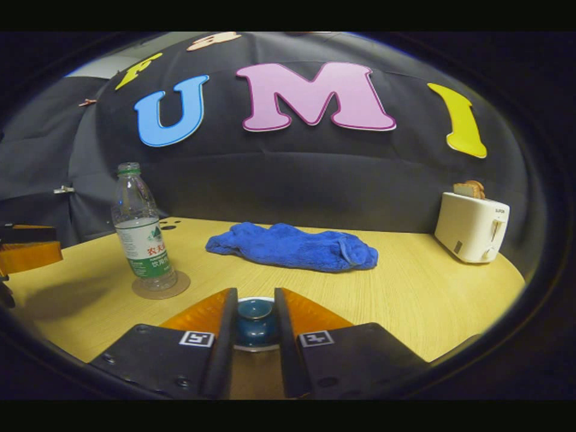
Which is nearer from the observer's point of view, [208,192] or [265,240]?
[265,240]

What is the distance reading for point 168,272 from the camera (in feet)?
0.651

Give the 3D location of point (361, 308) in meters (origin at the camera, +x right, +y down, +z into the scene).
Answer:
(0.099, 0.126, 0.183)

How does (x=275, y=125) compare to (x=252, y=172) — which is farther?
(x=252, y=172)

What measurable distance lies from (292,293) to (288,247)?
0.711ft

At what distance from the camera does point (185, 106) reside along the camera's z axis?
0.376 meters

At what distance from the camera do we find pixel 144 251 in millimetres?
162

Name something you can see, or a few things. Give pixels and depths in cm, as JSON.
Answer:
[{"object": "teacup lid", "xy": [255, 313], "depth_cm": 10.2}]

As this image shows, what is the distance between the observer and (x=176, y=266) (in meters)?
0.267

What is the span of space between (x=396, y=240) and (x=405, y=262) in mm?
120

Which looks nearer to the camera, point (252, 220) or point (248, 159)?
point (248, 159)

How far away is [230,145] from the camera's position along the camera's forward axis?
43.5cm

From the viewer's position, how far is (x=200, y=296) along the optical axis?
19.5 centimetres

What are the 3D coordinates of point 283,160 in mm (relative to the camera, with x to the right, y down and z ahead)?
(-6, -156, 435)

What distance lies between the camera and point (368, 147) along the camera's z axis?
377mm

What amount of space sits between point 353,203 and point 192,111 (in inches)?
21.15

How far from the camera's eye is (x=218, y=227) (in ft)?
1.642

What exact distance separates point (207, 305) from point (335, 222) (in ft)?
1.433
